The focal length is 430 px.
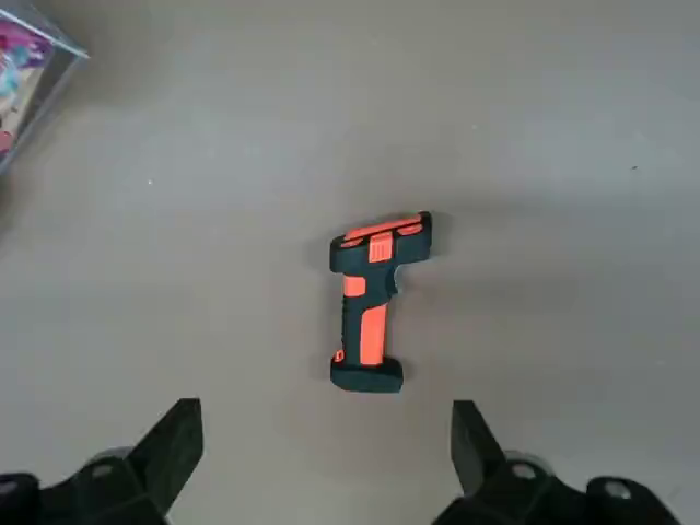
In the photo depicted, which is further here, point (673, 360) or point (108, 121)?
point (673, 360)

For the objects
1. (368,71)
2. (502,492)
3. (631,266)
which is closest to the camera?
(502,492)

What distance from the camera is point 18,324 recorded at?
48.3 centimetres

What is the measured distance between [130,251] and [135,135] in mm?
123

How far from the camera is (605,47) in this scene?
408 millimetres

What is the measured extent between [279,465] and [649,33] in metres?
0.60

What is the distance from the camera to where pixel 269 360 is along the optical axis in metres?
0.48

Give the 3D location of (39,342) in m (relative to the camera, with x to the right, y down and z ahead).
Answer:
(-0.361, 0.086, 0.486)

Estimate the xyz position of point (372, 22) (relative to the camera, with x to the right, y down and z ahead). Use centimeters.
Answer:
(2.0, -24.0, 41.0)

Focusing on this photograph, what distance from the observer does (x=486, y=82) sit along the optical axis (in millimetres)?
418

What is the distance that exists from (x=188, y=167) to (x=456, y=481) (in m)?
0.47

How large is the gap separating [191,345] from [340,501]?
0.26 metres

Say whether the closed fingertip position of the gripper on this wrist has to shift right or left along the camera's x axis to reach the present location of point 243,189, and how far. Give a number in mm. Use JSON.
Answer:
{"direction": "left", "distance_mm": 106}

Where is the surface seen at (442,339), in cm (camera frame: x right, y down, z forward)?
(10.1, 7.9, 47.3)

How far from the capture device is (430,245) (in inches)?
16.04

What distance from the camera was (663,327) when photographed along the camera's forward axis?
1.514 ft

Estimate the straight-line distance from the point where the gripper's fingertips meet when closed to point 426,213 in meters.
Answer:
0.31

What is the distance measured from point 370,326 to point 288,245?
0.12 m

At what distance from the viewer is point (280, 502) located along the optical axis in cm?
52.0

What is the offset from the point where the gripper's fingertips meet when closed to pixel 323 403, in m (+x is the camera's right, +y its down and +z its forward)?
(-0.025, 0.105, 0.336)

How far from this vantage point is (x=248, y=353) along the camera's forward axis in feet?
1.58

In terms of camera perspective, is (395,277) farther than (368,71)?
Yes

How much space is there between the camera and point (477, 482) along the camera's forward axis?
108 millimetres

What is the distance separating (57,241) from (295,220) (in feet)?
0.87

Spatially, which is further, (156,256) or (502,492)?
(156,256)

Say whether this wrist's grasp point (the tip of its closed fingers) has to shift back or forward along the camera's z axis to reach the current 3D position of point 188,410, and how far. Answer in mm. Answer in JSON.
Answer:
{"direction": "back", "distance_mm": 28}

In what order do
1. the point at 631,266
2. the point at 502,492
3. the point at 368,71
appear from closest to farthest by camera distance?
the point at 502,492
the point at 368,71
the point at 631,266
